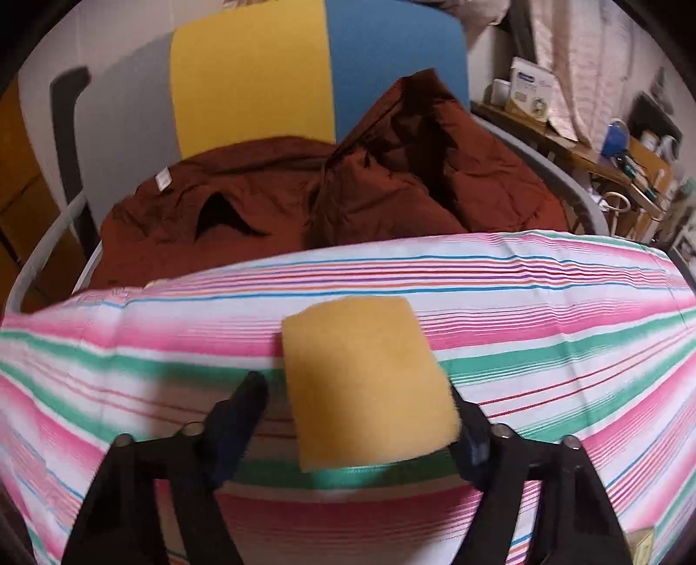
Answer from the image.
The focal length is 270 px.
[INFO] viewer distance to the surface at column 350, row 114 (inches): 19.8
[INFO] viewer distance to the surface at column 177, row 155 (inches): 18.9
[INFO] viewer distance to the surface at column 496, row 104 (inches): 27.2
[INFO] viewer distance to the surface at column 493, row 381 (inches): 4.6
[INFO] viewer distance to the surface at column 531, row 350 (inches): 4.9
